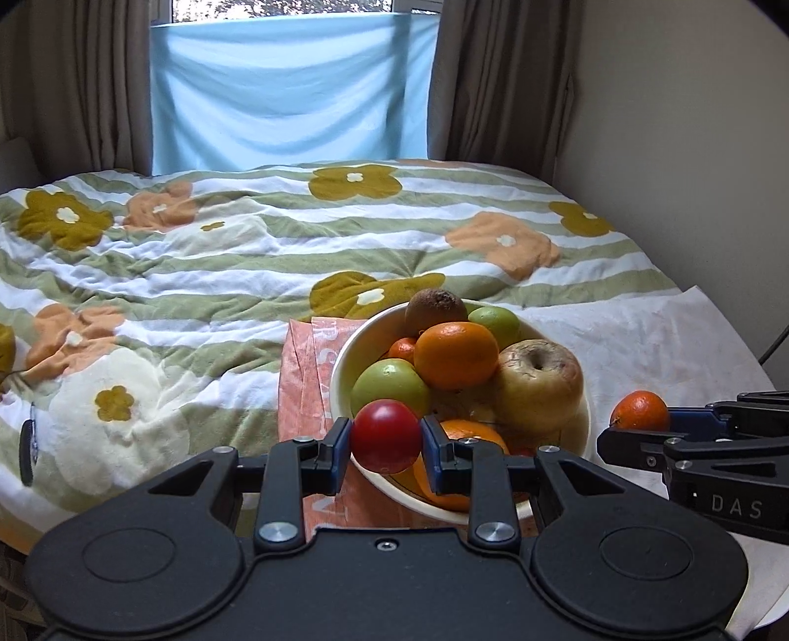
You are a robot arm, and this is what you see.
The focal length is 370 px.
Suppose a light puff of air blows the small orange fruit at <642, 410> slightly toward the camera's right. Do the small orange fruit at <642, 410> and the tiny orange fruit at <401, 348> end up closer together or further apart?
A. closer together
B. further apart
B
If the small orange fruit at <642, 410> were moved halfway toward the bigger orange at <453, 354>, would it then be right of the bigger orange at <453, 354> in the camera's view?
A. yes
B. no
A
Subtracting the camera distance of the small orange fruit at <642, 410> from that of the tiny orange fruit at <401, 348>, is the result negative or positive?
A. negative
B. positive
B
To make 'the bigger orange at <453, 354> is ___ the camera than the small orange fruit at <642, 410>' true, which would you put in the blank, farther from or closer to?
A. farther from
B. closer to
A
